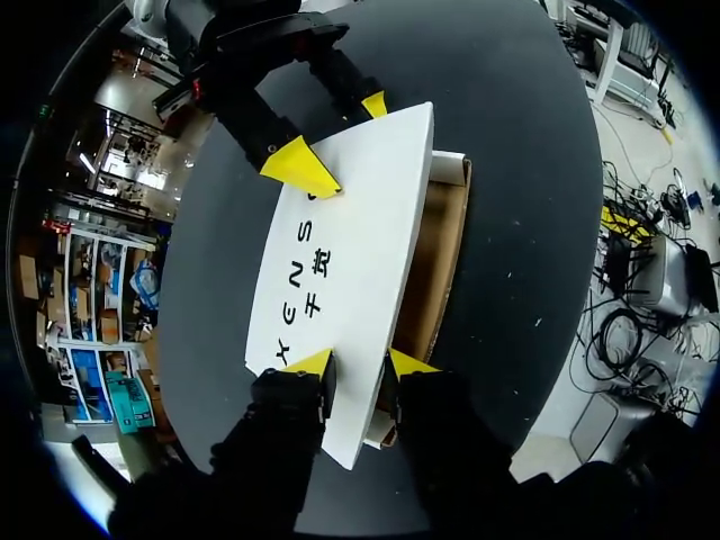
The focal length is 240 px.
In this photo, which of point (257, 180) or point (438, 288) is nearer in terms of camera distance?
point (438, 288)

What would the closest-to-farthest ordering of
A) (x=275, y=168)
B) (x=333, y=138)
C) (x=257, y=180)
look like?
(x=275, y=168) < (x=333, y=138) < (x=257, y=180)

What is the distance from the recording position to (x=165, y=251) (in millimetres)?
1798

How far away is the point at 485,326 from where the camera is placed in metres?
0.142

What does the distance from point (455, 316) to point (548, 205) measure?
0.356 feet

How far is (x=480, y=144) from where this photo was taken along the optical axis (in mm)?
155

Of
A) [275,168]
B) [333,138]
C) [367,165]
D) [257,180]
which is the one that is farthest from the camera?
[257,180]

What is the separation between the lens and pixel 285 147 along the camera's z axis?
0.094m

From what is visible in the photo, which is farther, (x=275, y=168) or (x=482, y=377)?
(x=482, y=377)

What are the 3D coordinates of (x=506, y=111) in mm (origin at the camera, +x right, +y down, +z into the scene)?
(125, -132, 146)

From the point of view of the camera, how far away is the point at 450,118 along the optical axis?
0.551ft

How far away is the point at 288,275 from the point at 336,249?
0.147ft

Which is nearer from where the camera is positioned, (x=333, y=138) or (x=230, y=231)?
(x=333, y=138)

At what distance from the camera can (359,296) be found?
0.106 meters

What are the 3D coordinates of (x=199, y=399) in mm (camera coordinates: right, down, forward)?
(-288, 241, 297)

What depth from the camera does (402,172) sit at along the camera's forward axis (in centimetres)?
10.6

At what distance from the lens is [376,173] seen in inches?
4.59

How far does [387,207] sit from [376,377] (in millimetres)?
77

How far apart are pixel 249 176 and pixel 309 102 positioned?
12.7cm

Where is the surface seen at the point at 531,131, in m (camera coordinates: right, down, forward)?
(0.140, -0.111, 0.136)

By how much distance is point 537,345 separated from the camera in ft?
0.402

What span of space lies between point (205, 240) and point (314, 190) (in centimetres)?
30.1

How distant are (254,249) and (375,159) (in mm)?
188
